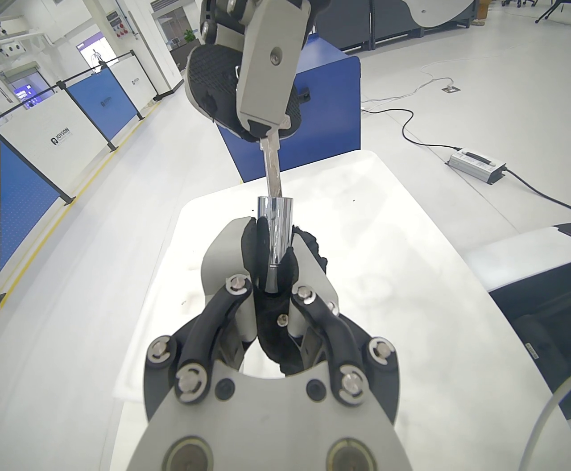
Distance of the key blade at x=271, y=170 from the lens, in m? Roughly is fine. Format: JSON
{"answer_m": 0.11}

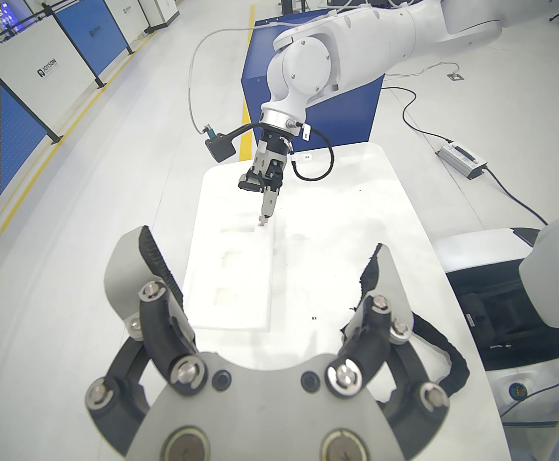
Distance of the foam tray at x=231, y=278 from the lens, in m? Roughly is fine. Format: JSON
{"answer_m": 0.48}

